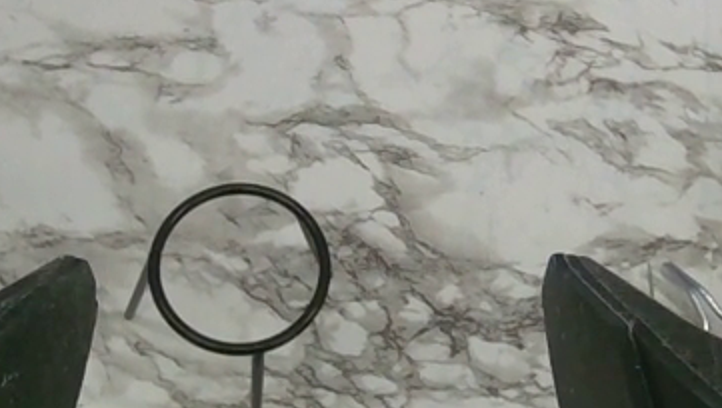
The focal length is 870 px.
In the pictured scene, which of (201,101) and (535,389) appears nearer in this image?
(535,389)

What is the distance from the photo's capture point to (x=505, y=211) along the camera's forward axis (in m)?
0.56

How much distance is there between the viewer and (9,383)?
11.1 cm

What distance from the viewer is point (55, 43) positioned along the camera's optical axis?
0.57 metres

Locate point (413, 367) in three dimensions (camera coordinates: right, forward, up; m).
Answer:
(0.031, 0.513, -0.095)

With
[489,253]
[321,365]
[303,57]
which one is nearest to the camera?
[321,365]

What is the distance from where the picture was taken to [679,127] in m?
0.61

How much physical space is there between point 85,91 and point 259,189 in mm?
132

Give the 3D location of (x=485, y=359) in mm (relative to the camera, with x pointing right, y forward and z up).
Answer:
(74, 520, -92)

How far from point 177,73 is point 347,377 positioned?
9.03 inches

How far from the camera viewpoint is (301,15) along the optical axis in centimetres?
60.5

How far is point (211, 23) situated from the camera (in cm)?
59.4

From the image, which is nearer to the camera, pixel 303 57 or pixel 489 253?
pixel 489 253

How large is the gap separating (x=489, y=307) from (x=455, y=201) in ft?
0.24

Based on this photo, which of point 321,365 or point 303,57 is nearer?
point 321,365

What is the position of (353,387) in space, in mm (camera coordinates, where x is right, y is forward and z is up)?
(-5, 503, -105)

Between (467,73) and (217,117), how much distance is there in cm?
17.6

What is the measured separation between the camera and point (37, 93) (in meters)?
0.55

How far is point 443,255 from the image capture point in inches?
21.43

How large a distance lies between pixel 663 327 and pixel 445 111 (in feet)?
1.59

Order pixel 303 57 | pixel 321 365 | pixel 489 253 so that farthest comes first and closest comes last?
pixel 303 57 → pixel 489 253 → pixel 321 365

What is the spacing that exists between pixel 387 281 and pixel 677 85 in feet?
0.88

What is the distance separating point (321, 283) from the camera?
0.52 m
